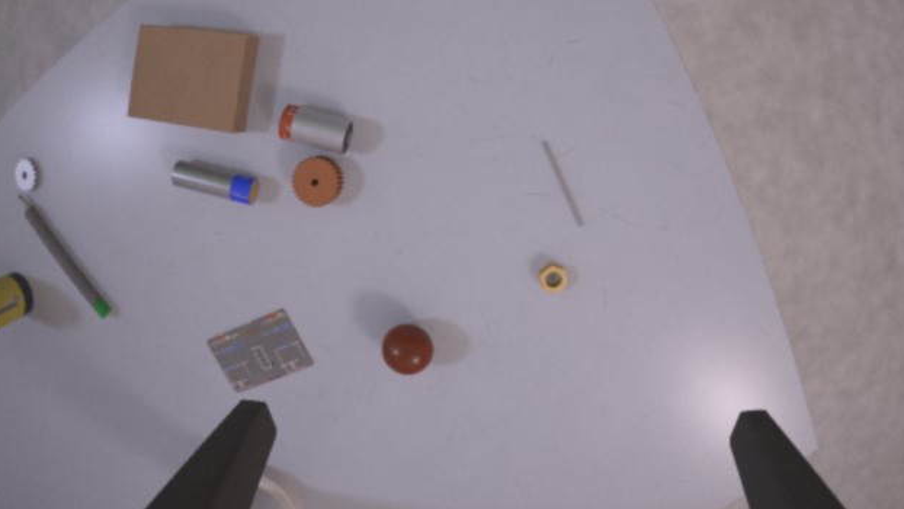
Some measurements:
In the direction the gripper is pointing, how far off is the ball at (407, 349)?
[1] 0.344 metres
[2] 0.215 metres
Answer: 2
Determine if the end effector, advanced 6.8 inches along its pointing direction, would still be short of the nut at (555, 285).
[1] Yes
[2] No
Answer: 1
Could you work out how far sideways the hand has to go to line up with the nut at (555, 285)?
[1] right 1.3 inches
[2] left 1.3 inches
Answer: 1
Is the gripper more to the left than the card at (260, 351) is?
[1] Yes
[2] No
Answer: 2
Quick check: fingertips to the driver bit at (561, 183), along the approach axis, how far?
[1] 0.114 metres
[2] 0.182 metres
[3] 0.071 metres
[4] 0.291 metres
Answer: 4
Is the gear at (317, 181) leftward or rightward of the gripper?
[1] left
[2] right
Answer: 1
